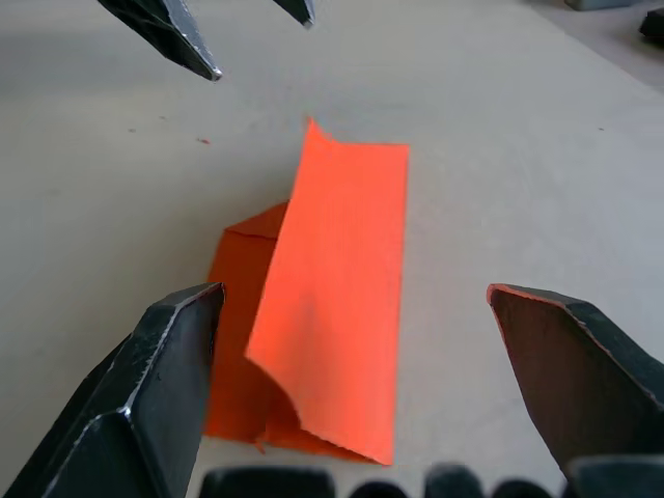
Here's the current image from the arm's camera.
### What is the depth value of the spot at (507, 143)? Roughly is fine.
8 inches.

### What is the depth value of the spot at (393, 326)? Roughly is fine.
5 inches.

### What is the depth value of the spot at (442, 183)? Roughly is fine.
7 inches.

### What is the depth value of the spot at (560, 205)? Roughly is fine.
7 inches.

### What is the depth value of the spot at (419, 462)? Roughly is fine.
4 inches.

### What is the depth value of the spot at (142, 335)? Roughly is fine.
3 inches.

